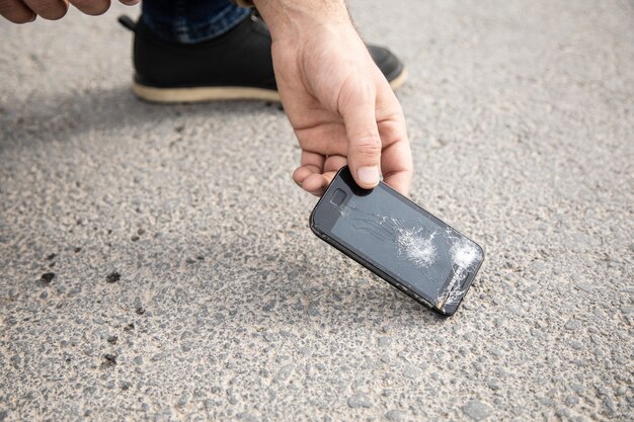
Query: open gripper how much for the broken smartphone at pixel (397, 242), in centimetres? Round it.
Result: roughly 6 cm
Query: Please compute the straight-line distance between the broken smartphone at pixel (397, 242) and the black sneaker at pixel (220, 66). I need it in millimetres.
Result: roughly 290 mm
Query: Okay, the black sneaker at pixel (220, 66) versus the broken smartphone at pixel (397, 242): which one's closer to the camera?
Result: the broken smartphone
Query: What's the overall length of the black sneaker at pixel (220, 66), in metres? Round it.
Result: roughly 0.25 m
